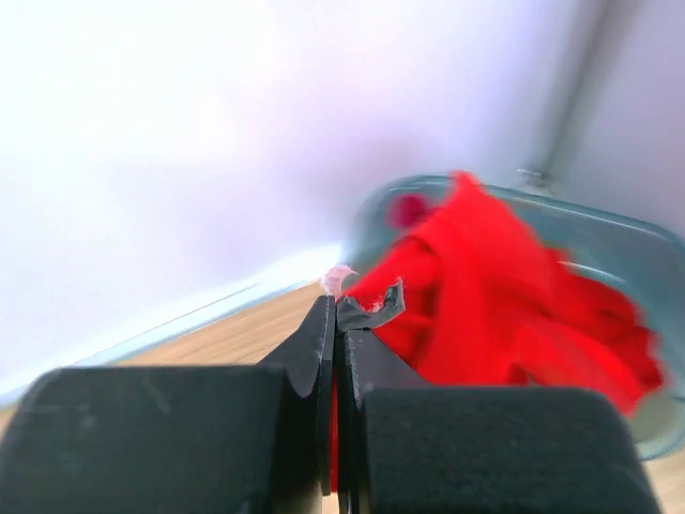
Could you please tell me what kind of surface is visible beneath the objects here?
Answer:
A light brown, wood-like surface
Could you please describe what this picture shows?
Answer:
A dark two-fingered gripper is in front of a bright red cloth that lies in a grey-green tub, beside a pale wall.
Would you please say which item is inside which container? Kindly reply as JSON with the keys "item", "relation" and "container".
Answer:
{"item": "red cloth", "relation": "in", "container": "grey-green tub"}
please estimate depth for the tub at <605, 231>
Answer:
469 mm
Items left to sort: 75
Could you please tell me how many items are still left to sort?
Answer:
75 items
